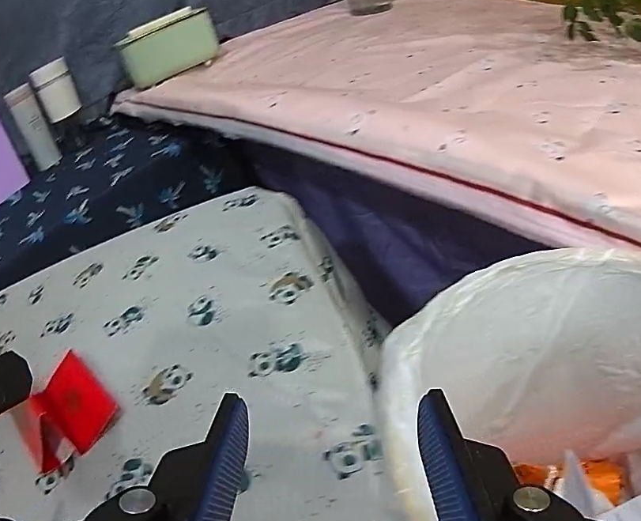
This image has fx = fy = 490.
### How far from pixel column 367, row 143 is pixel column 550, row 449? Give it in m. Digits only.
0.33

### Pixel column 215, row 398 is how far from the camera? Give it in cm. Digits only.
29

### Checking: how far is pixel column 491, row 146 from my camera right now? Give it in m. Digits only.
0.37

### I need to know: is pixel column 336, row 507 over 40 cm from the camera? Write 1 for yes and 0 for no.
0

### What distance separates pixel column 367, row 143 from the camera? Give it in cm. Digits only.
44

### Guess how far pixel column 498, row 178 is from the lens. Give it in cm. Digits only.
35

